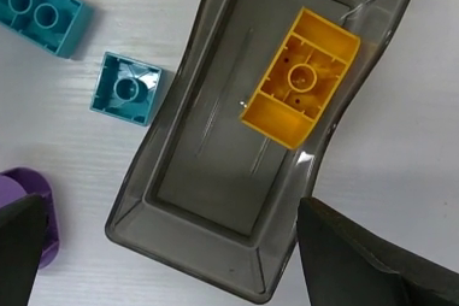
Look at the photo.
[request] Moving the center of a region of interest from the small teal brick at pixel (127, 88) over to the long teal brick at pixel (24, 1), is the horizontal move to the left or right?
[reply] Left
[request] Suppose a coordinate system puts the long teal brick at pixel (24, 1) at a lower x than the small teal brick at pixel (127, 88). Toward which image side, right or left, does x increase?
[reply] Right
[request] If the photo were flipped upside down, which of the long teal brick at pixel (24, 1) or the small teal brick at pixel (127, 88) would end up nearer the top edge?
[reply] The small teal brick
